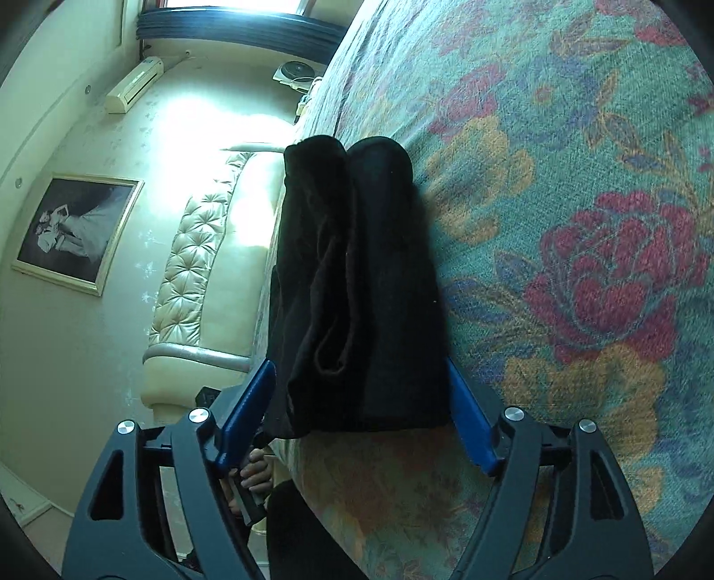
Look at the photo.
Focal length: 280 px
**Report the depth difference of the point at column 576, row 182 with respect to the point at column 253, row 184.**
Approx. -1330 mm

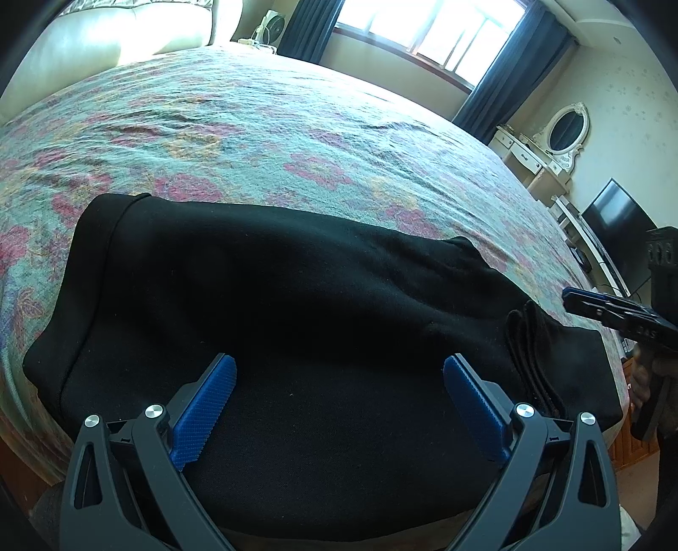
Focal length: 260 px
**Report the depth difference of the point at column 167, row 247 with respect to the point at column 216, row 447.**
Approx. 25 mm

